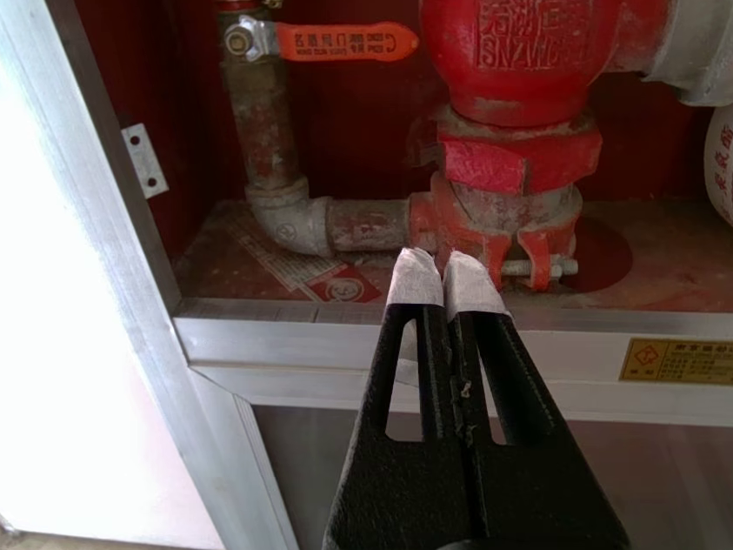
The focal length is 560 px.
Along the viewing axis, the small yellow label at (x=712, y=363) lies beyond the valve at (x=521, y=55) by 4 centimeters.
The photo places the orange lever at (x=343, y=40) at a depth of 28 centimeters.
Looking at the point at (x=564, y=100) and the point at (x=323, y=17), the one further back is the point at (x=323, y=17).
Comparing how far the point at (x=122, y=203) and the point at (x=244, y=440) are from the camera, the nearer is the point at (x=122, y=203).
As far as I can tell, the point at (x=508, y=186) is 31 centimeters from the camera.
